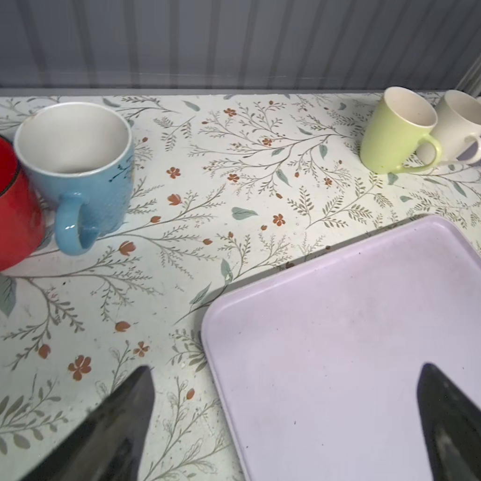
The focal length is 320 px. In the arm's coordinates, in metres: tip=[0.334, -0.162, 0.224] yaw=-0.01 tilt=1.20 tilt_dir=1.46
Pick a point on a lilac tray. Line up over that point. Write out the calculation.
Lilac tray: at (320, 341)
Going straight down, the gripper lands at: (216, 455)
Error right in the image ≈ 0.092 m
Error up in the image ≈ 0.087 m
Image right, in the arm's axes = (cos(yaw), sin(yaw)) = (cos(-0.01), sin(-0.01)) = (1.000, -0.010)
Image up, in the arm's axes = (-sin(yaw), cos(yaw)) = (0.010, 1.000)
Move = error right × image right + error up × image up = 0.092 × (1.000, -0.010) + 0.087 × (0.010, 1.000) = (0.093, 0.086) m
Target = tip + move = (0.334, -0.162) + (0.093, 0.086) = (0.427, -0.076) m
Length of the move = √(0.093² + 0.086²) = 0.127 m
Already lined up (within 0.02 m)? 0.127 ≥ 0.02, so no
